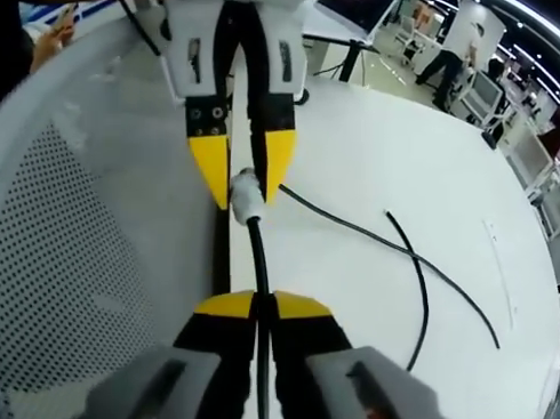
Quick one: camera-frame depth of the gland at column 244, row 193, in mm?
140
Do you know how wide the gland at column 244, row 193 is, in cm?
1.7
